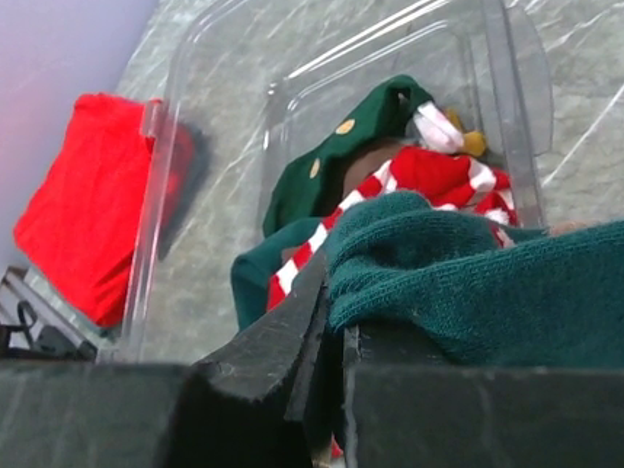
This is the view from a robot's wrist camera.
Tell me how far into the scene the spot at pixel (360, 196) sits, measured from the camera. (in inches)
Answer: 14 inches.
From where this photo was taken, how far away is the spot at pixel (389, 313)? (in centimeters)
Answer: Depth: 10 centimeters.
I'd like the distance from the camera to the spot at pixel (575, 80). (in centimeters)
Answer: 34 centimeters.
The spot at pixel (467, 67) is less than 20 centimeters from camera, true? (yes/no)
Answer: No
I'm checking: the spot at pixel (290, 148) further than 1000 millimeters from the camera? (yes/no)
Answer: No
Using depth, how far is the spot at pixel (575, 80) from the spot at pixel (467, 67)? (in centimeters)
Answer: Just about 9 centimeters.
